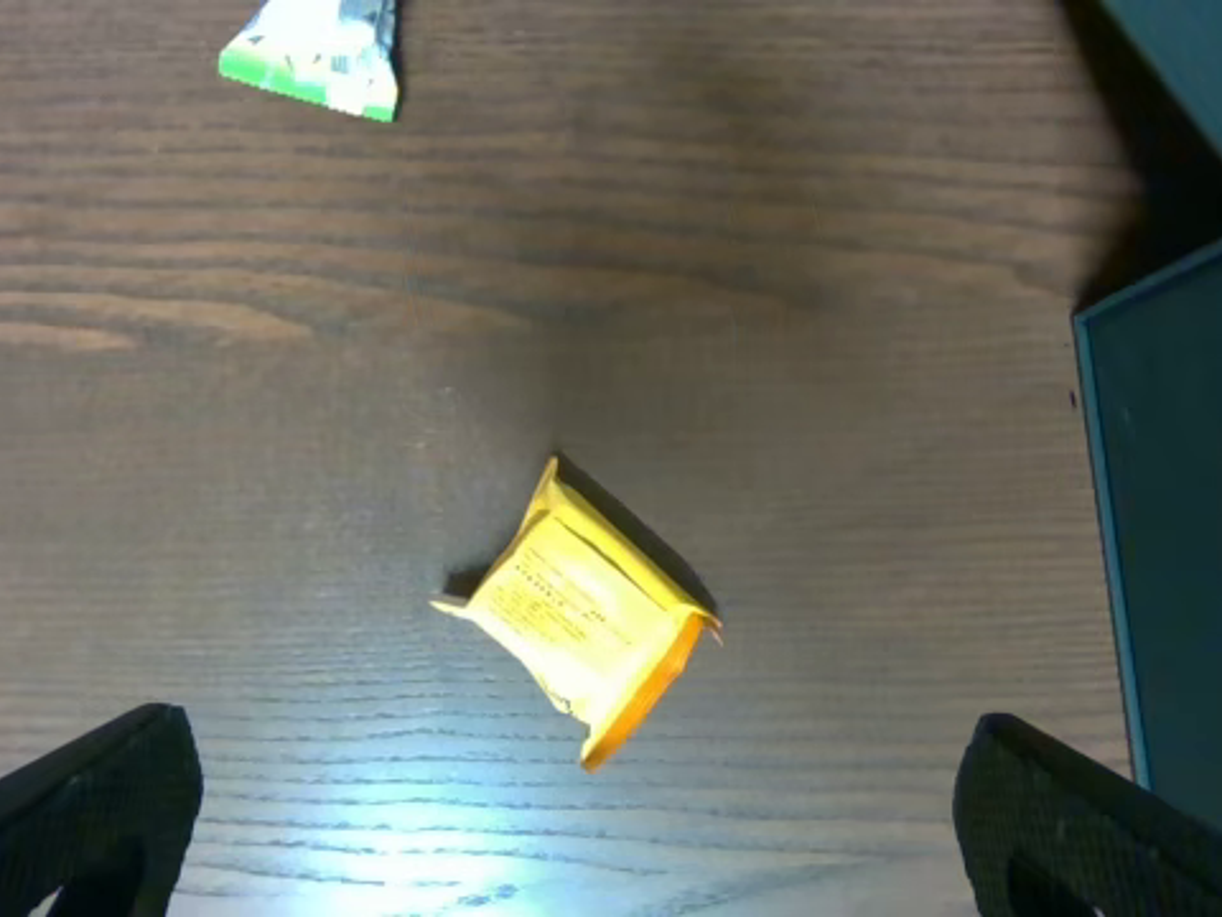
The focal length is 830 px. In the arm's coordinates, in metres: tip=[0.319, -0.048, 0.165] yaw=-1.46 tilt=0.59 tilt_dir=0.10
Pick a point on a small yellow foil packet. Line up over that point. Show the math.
Small yellow foil packet: at (579, 607)
Spot straight below the gripper: (561, 643)
Error right in the picture ≈ 0.005 m
Error up in the picture ≈ 0.010 m
Picture right, in the arm's axes = (cos(yaw), sin(yaw)) = (cos(-1.46), sin(-1.46)) = (0.111, -0.994)
Picture up, in the arm's axes = (-sin(yaw), cos(yaw)) = (0.994, 0.111)
Move = error right · picture right + error up · picture up = 0.005 · (0.111, -0.994) + 0.010 · (0.994, 0.111) = (0.010, -0.004) m
Goal = tip + move = (0.319, -0.048) + (0.010, -0.004) = (0.329, -0.052) m
Length of the move = √(0.010² + (-0.004)²) = 0.011 m
Already lined up (within 0.02 m)? 0.011 < 0.02, so yes
